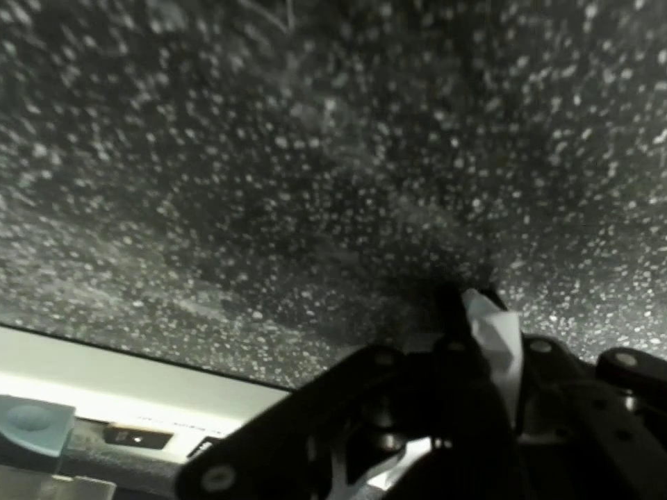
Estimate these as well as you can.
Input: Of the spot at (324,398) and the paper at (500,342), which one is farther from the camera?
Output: Farther: the paper at (500,342)
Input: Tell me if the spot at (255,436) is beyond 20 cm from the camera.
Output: no
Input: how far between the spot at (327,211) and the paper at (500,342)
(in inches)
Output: Roughly 2.3 in.
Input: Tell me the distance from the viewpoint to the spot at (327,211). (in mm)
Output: The depth is 139 mm.
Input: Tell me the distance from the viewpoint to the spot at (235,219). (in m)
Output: Somewhere near 0.145 m.
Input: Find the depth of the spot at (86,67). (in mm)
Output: 109 mm, roughly.
